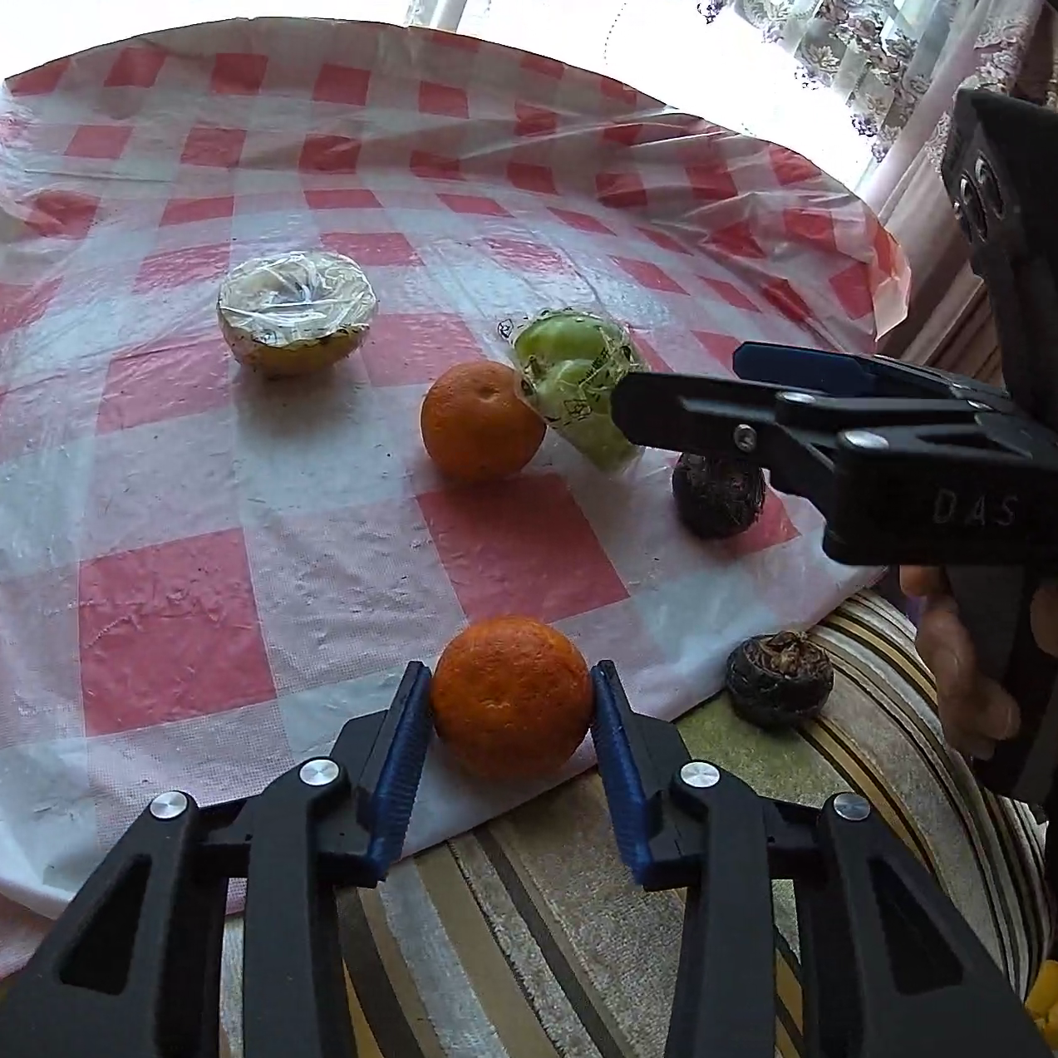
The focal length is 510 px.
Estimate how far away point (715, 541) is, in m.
0.198
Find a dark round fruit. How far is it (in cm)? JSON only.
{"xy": [779, 676], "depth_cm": 13.8}
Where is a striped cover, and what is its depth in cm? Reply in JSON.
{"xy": [506, 954], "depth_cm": 8.6}
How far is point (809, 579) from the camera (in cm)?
20.3
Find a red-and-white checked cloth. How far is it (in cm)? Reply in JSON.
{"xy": [127, 568], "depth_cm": 12.1}
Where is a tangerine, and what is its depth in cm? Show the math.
Location: (510, 688)
Edges: (430, 697), (592, 697)
Size in the image = 592 - 430 = 162 px
True size ~ 3.6 cm
Depth = focal length * true size / size in the image = 510 * 3.6 / 162 = 11.3 cm
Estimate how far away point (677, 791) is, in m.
0.072
